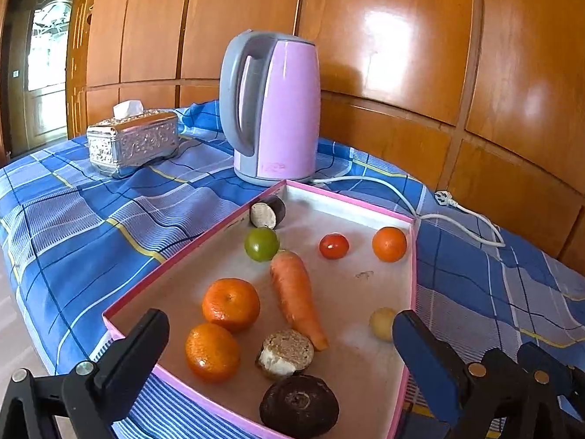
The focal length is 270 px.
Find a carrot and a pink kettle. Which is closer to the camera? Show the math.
Carrot: pixel (290, 279), depth ≈ 20.8 cm
Pink kettle: pixel (269, 83), depth ≈ 34.4 cm
Compare the depths: 20.8 < 34.4
Closer: carrot
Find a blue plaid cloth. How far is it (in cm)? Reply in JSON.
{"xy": [79, 235], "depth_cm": 25.8}
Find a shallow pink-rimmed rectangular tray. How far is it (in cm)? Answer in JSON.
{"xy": [363, 370], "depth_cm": 16.7}
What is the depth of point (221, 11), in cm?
53.0
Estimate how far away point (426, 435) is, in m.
0.121
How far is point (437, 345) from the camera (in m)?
0.077
